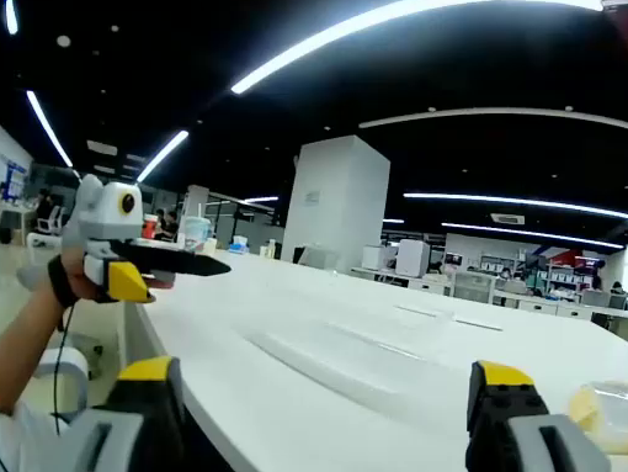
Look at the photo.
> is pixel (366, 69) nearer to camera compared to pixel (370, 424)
Nope.
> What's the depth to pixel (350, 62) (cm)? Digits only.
223
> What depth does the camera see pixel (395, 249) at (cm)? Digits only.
308
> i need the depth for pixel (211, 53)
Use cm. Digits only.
223
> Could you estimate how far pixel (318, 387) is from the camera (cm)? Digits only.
18
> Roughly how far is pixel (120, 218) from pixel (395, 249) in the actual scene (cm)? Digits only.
311
